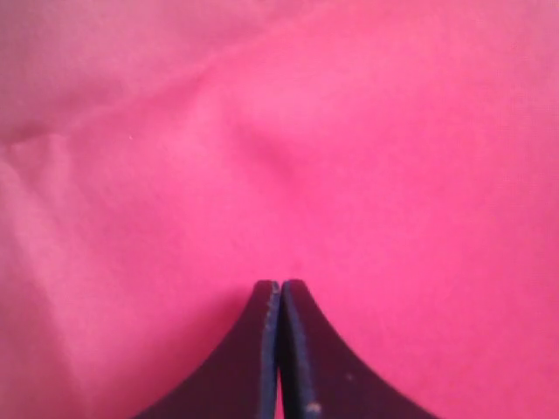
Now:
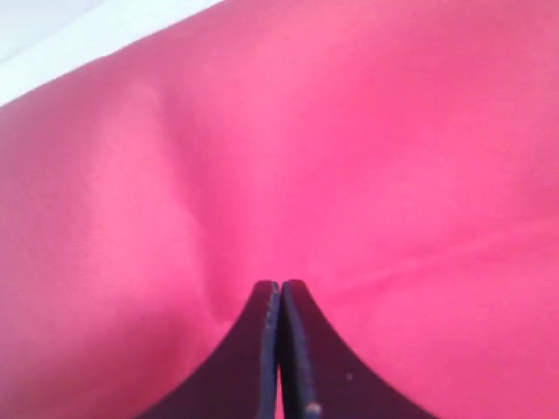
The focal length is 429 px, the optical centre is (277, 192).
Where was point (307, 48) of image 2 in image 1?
out of view
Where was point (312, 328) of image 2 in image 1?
on the gripper
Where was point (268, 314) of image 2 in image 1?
on the gripper
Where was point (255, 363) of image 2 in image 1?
on the gripper
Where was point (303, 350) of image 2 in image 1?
on the gripper
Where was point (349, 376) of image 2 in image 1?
on the gripper
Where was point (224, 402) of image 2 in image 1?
on the gripper
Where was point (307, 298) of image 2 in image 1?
on the gripper
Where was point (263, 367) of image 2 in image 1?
on the gripper
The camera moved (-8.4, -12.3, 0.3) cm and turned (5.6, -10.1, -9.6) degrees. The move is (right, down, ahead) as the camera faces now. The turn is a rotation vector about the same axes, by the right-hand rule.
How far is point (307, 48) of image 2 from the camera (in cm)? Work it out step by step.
In image 1: out of view, so can't triangulate
Depth by eye ≈ 18.4 cm
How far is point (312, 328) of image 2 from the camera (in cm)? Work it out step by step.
In image 1: it moves with the camera, so can't triangulate
Depth by eye ≈ 8.9 cm
